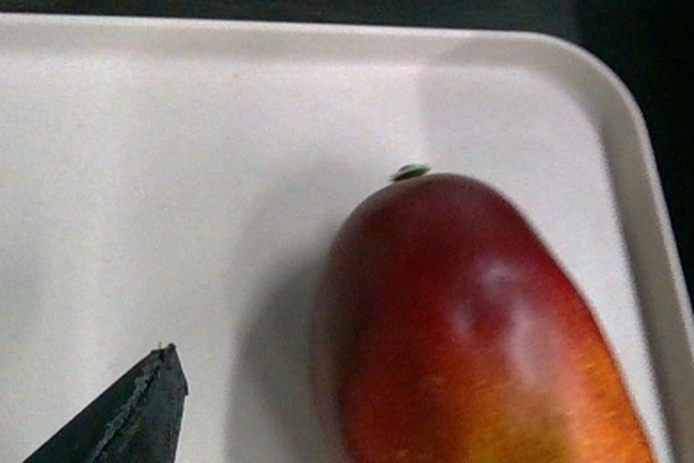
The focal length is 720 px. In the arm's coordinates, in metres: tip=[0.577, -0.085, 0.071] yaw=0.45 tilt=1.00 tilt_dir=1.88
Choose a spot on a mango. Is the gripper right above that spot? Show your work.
Mango: at (485, 394)
Spot straight below the gripper: (421, 394)
Offset right in the picture: about 0.011 m
Offset up in the picture: about 0.000 m
Picture right, in the arm's axes = (cos(yaw), sin(yaw)) = (cos(0.45), sin(0.45)) = (0.900, 0.435)
Picture up, in the arm's axes = (-sin(yaw), cos(yaw)) = (-0.435, 0.900)
Move = offset right * picture right + offset up * picture up = 0.011 * (0.900, 0.435) + 0.000 * (-0.435, 0.900) = (0.010, 0.005) m
Target = tip + move = (0.577, -0.085) + (0.010, 0.005) = (0.587, -0.080) m
Distance to move = sqrt(0.010^2 + 0.005^2) = 0.011 m
Lined up (within 0.02 m)? 0.011 < 0.02, so yes
